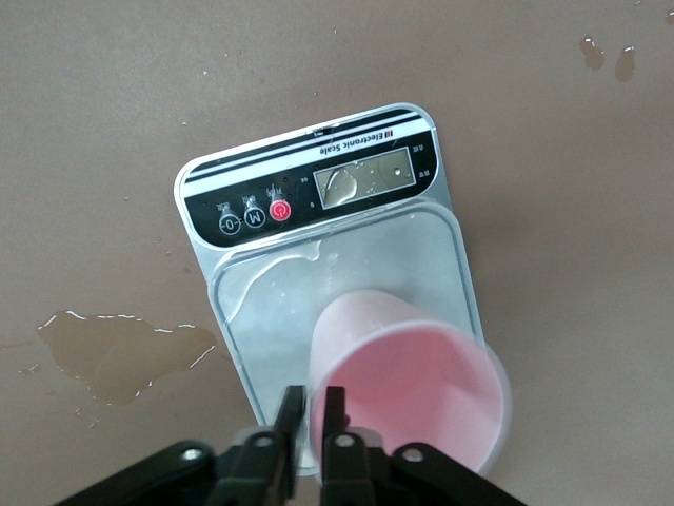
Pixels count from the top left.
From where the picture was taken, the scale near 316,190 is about 8.8 in away.
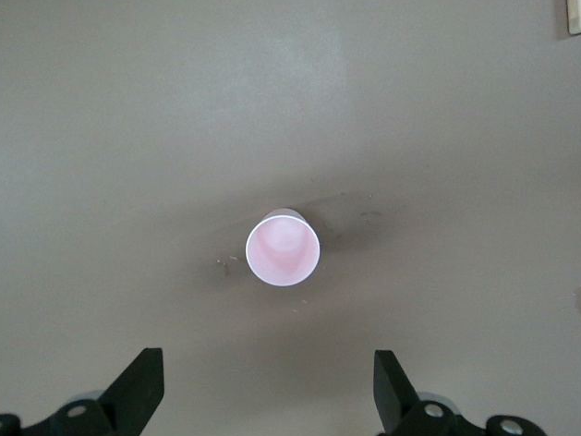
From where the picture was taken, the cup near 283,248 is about 17.4 in away.
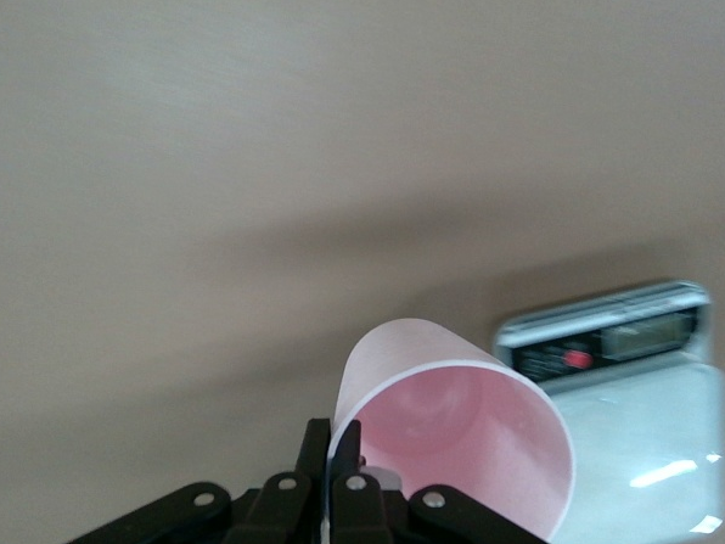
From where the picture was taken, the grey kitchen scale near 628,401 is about 12.1 in away.
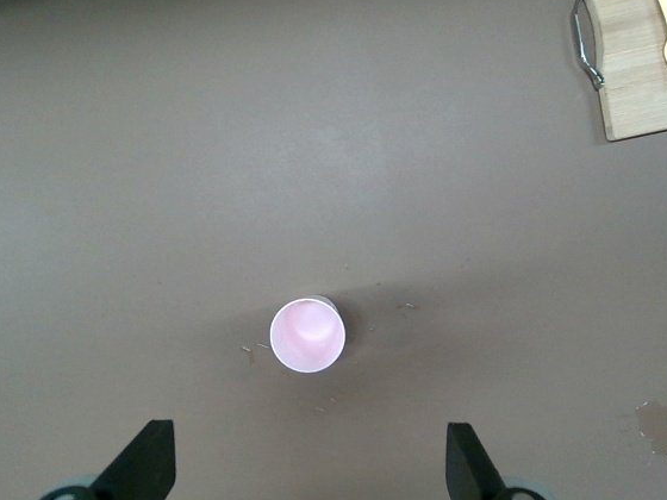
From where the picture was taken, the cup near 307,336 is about 21.1 in away.
